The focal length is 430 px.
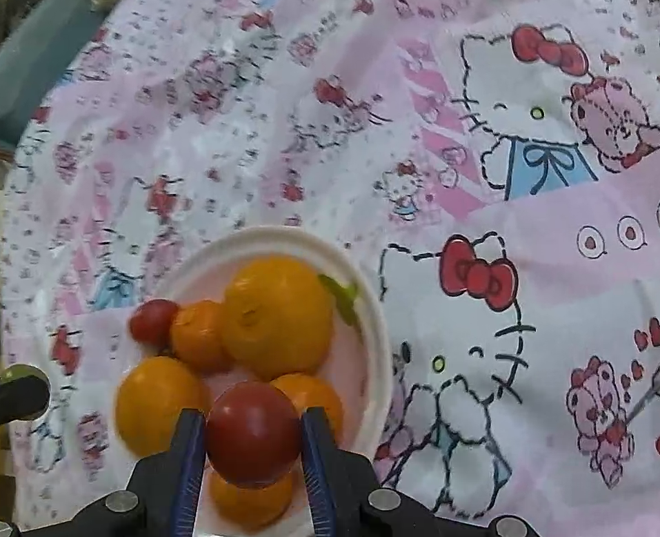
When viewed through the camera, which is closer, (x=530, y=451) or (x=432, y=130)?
(x=530, y=451)

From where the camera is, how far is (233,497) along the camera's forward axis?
0.586 ft

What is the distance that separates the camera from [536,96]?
0.215 metres

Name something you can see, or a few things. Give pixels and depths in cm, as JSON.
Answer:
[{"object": "red tomato", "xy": [253, 435], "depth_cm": 10.8}, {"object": "plate", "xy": [377, 338], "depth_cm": 19.8}]

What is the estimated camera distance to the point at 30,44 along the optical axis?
1.488ft

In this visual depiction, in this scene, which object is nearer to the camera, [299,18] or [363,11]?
[363,11]

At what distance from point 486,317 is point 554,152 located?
98 mm

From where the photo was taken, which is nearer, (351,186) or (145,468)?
(145,468)

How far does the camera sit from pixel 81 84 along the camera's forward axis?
1.428 feet

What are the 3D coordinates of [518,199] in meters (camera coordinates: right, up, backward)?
(0.096, 0.036, -0.200)

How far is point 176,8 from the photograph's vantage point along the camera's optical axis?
48.3 centimetres

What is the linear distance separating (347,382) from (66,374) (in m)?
0.246

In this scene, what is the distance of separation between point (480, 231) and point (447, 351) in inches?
2.46

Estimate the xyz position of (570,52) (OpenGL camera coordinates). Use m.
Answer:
(0.153, 0.134, -0.208)

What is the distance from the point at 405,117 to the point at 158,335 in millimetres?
213

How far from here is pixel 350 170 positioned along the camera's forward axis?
10.37 inches

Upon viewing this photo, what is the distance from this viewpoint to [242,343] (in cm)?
20.2

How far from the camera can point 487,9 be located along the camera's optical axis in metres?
0.257
